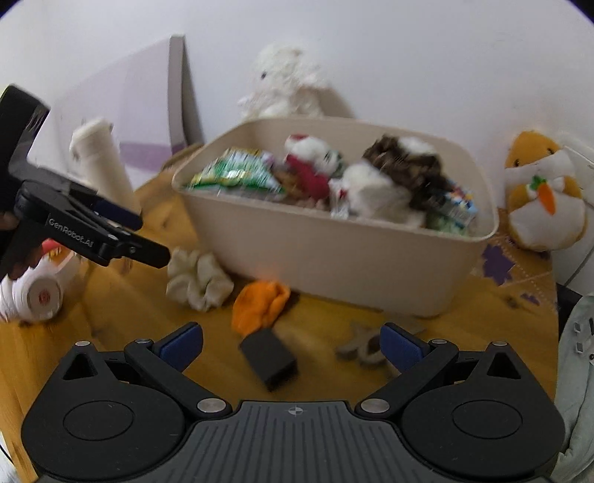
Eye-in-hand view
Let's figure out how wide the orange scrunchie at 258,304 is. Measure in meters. 0.05m
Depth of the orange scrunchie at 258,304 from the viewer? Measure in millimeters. 263mm
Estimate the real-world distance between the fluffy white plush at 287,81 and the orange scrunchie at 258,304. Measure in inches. 13in
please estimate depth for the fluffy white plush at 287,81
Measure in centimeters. 37cm
